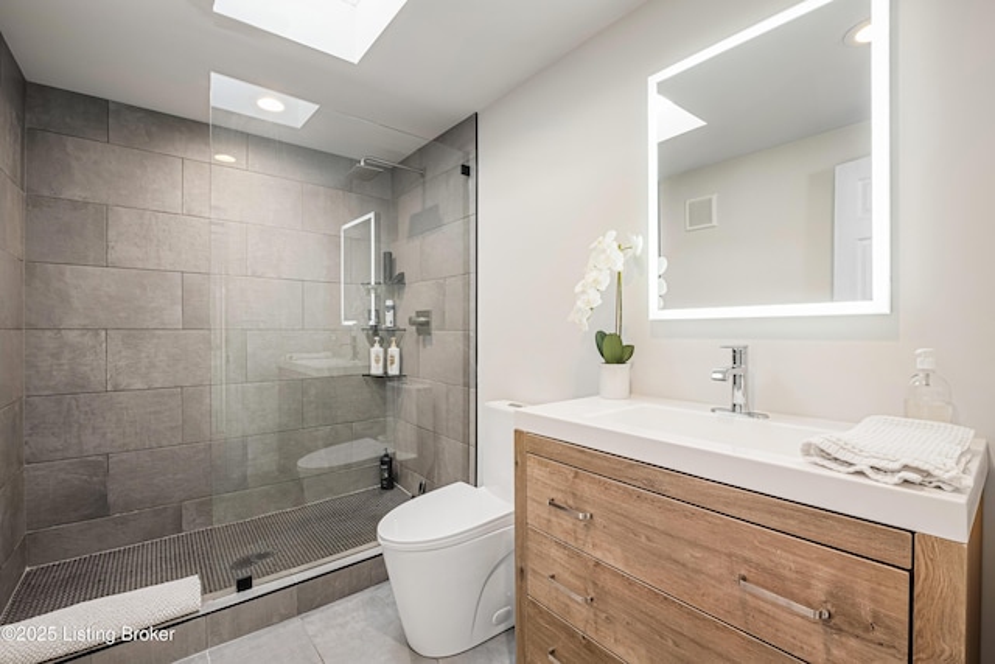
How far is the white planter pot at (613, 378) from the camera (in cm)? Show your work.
Endpoints: (615, 363), (615, 399)
Actual span ≈ 12.5 cm
Span in the image = 399 - 363 = 36 px
Focal length ≈ 460 px
Distance = focal length * actual span / span in the image = 460 * 12.5 / 36 = 159.7 cm
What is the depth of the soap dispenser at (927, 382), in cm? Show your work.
Endpoints: (928, 348), (928, 420)
Actual span ≈ 16.5 cm
Span in the image = 420 - 348 = 72 px
Distance = focal length * actual span / span in the image = 460 * 16.5 / 72 = 105.4 cm
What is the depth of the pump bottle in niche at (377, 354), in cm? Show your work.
Endpoints: (377, 336), (377, 376)
Actual span ≈ 20.6 cm
Span in the image = 376 - 336 = 40 px
Distance = focal length * actual span / span in the image = 460 * 20.6 / 40 = 236.9 cm
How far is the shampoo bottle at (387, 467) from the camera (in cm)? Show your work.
Endpoints: (386, 449), (387, 490)
Actual span ≈ 21.6 cm
Span in the image = sqrt((387 - 386)^2 + (490 - 449)^2) = 41 px
Distance = focal length * actual span / span in the image = 460 * 21.6 / 41 = 242.3 cm
